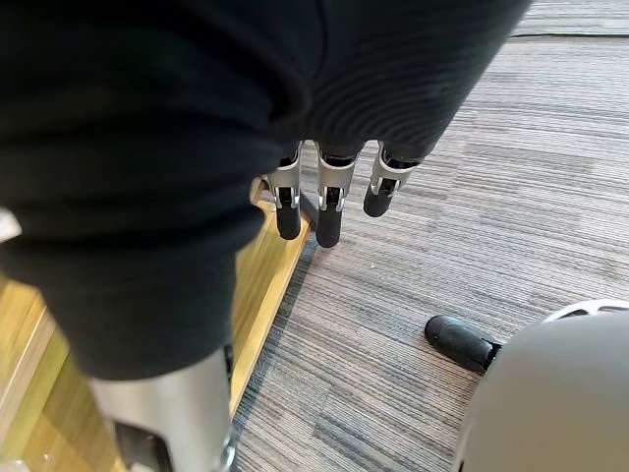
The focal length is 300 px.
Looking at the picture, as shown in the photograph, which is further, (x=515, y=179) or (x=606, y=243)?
(x=515, y=179)

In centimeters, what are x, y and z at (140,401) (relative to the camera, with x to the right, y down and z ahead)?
(-3.0, 2.7, 5.2)

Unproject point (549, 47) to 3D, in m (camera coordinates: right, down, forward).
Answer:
(0.484, -0.398, 0.576)

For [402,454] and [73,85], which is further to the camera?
[402,454]

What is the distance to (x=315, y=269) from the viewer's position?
0.65 meters

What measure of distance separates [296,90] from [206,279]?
0.122 ft

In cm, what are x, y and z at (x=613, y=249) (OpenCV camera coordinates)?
(48.4, 0.3, 45.7)

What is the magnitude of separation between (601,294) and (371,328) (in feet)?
1.19

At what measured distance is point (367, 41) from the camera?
48 millimetres

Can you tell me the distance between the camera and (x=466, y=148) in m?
0.59

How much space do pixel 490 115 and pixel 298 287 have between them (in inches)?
20.78

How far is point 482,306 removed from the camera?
1.669ft

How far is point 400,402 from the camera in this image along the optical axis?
0.52 metres

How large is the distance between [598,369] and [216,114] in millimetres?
195

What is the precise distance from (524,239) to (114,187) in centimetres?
61.8

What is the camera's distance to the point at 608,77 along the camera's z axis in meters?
0.52

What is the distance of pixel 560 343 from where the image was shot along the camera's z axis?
0.16 meters

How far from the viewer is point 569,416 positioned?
0.445 feet

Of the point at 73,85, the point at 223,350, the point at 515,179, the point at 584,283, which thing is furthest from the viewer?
the point at 515,179

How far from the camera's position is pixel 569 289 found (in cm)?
46.7

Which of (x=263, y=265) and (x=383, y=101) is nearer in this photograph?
(x=383, y=101)

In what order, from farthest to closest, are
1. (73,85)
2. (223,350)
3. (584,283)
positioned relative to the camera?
(584,283) > (223,350) > (73,85)

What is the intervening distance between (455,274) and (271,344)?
39.8cm
